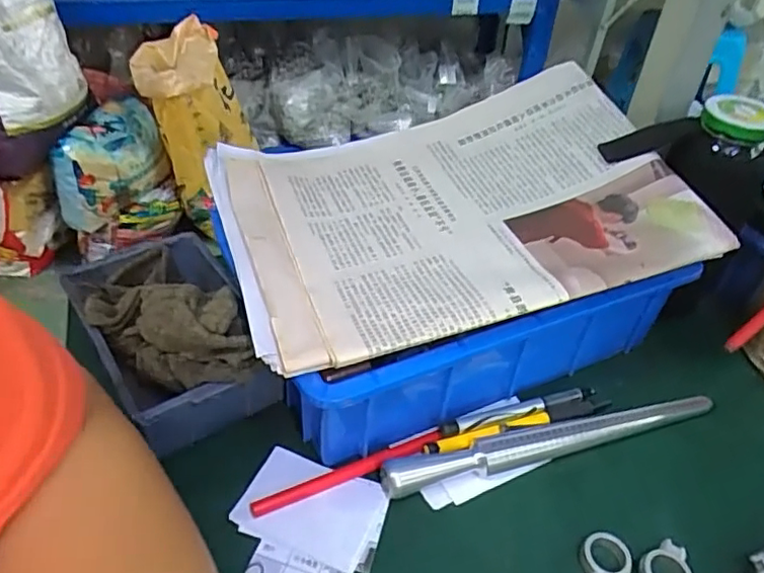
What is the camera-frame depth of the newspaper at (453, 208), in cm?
39.5
